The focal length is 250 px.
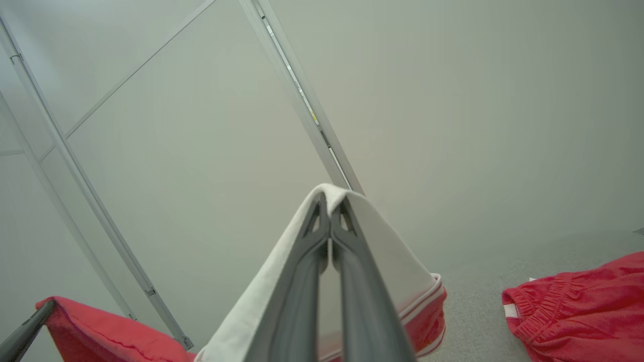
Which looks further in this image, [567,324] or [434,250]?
[434,250]

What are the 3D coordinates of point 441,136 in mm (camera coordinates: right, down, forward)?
(331, -119, 677)

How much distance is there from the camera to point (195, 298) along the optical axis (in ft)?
3.253

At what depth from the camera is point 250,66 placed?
0.744 metres

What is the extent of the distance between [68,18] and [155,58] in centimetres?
40.4

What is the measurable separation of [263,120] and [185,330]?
97.2 cm

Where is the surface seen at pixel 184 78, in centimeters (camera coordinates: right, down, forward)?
(-44.5, -33.1, 79.8)

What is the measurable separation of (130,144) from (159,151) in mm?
133

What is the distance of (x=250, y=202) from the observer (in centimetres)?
84.3

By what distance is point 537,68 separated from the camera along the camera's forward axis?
59.6 centimetres

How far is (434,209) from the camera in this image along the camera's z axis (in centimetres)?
72.5

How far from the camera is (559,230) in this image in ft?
2.180

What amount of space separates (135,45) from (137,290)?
3.173 ft

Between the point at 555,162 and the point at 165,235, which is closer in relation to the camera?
the point at 555,162

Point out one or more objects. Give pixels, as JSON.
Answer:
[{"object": "white cloth", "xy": [392, 251]}]

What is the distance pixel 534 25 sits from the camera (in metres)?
0.578

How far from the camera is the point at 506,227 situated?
2.274 feet

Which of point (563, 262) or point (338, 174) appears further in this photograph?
point (338, 174)
